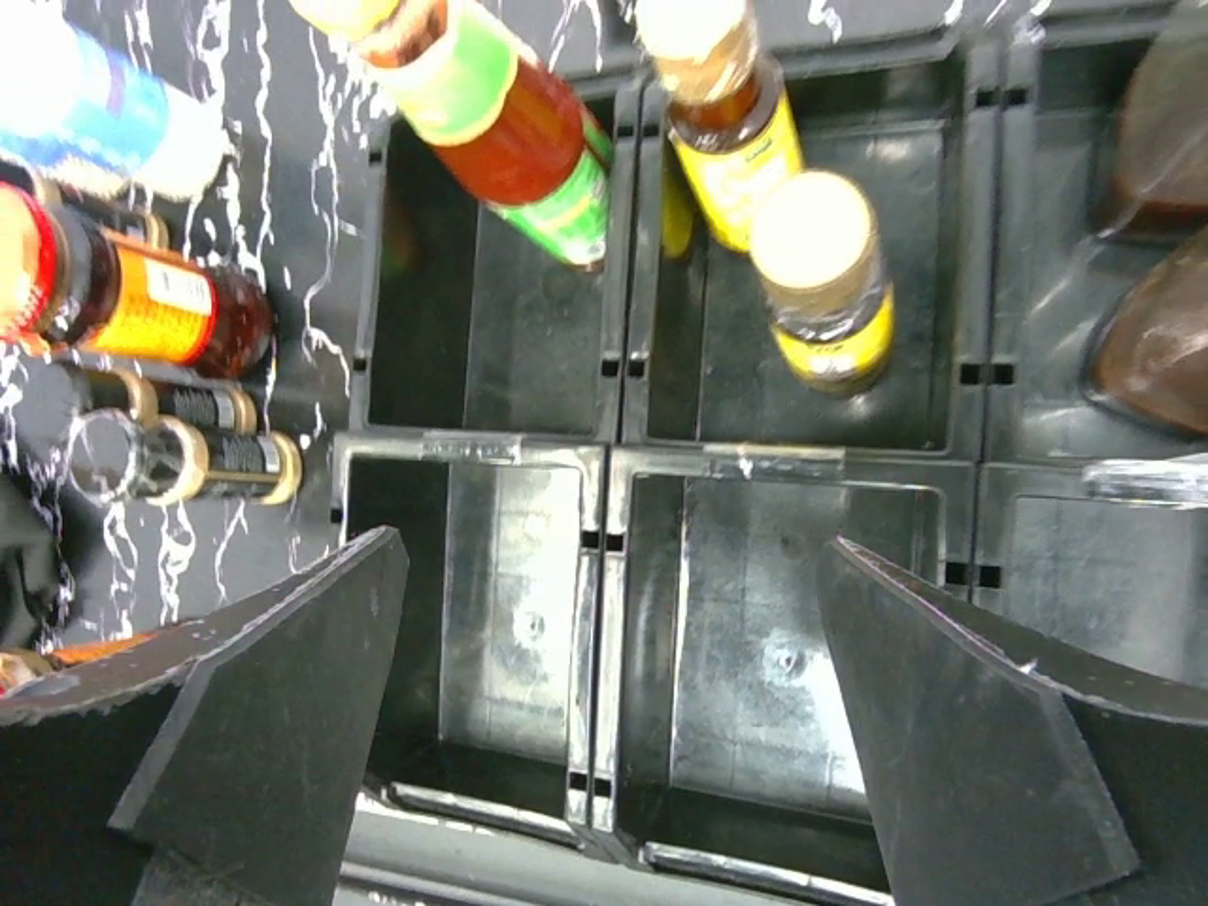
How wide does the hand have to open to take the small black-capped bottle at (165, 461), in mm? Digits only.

35

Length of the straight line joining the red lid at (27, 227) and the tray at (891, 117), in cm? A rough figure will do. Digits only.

36

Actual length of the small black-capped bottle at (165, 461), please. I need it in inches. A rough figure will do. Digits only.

4

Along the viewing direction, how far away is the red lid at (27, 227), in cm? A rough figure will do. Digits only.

30

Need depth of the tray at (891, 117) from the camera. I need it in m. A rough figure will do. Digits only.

0.31

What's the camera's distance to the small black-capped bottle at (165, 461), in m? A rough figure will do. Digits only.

0.33

